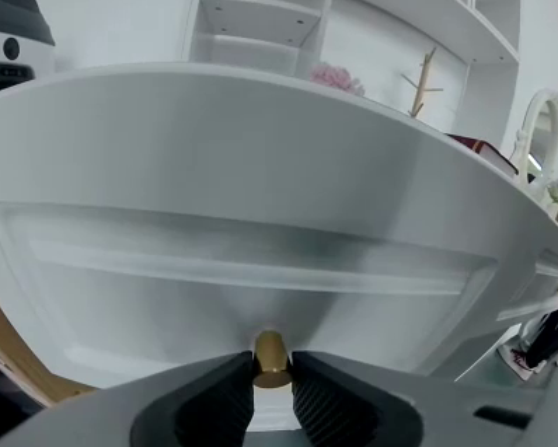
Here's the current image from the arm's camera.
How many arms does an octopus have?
Eight
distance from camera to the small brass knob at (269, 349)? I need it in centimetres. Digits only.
9.7
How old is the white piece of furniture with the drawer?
Can't tell from the photo
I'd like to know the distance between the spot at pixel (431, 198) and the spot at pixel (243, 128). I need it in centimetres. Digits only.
9.4
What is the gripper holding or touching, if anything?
A gold-coloured drawer knob
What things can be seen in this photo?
A white drawer with a gold-coloured knob, black gripper fingers, white shelves, a pink flower-like decoration, a small branch-like wooden stand, a dark red book-like object, a white-framed mirror and part of a person's shoe.
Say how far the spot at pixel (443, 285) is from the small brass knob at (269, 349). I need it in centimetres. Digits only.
11.7
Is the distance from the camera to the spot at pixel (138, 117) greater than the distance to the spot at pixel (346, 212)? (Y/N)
N
